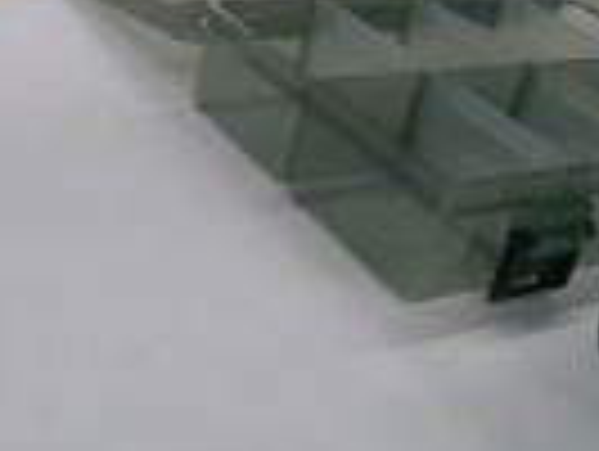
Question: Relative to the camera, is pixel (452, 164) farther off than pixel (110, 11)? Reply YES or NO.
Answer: NO.

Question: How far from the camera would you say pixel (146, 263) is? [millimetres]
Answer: 278

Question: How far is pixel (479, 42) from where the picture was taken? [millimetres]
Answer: 387

